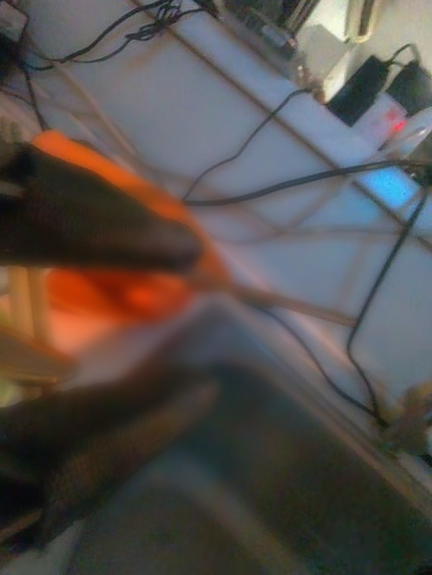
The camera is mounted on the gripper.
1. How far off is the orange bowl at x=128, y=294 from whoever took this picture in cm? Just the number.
30.2
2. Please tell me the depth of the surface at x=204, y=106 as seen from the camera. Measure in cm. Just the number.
44.5
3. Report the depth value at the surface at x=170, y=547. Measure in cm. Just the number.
35.4
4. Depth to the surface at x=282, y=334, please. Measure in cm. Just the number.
46.6
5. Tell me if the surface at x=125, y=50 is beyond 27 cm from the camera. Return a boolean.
true
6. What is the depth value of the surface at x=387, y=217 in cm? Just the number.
41.7
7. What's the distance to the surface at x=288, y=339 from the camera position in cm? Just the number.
46.5
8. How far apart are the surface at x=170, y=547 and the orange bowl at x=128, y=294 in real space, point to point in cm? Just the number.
24.9
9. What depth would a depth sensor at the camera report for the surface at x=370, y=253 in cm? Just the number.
42.9
